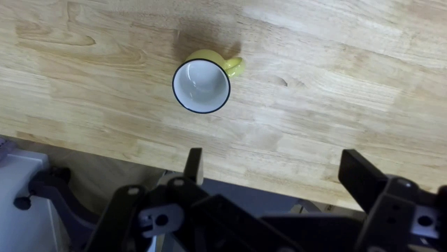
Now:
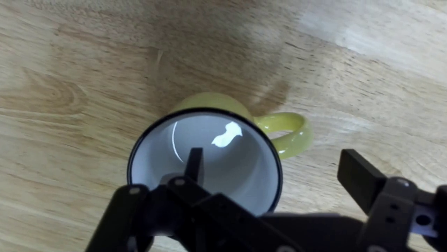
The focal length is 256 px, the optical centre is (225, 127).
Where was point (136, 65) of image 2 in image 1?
[168, 38]
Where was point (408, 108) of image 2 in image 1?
[302, 50]
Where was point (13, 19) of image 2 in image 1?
[111, 21]
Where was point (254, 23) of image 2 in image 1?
[221, 14]
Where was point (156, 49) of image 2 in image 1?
[177, 30]
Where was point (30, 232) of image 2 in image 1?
[124, 124]
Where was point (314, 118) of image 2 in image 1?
[255, 58]
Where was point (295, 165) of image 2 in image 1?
[249, 83]
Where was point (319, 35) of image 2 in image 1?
[253, 17]
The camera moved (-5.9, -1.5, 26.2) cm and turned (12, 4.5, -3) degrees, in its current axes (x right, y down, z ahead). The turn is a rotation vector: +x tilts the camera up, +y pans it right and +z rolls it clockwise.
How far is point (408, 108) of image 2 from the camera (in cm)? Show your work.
Match in image 1: (302, 50)
Lens distortion: small
With the camera's turn undone = (302, 50) rotated by (-12, -4.5, 3) degrees = (280, 110)
Disparity in x = 280 - 408 = -128 px
Pixels from centre = 280 - 225 = 55 px
Depth = (focal length * move right - pixels from centre * move ahead) / disparity = (256 * (-5.9) - 55 * 26.2) / (-128) = (-1510.4 - 1441) / (-128) = -2951.4 / (-128) = 23.1 cm
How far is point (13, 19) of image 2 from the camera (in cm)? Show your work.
Match in image 1: (111, 21)
Lens distortion: small
With the camera's turn undone = (111, 21) rotated by (-12, -4.5, 3) degrees = (99, 71)
Disparity in x = 99 - 13 = 86 px
Pixels from centre = 99 - 225 = -126 px
Depth = (focal length * move right - pixels from centre * move ahead) / disparity = (256 * (-5.9) - (-126) * 26.2) / 86 = (-1510.4 - (-3301.2)) / 86 = 1790.8 / 86 = 20.8 cm
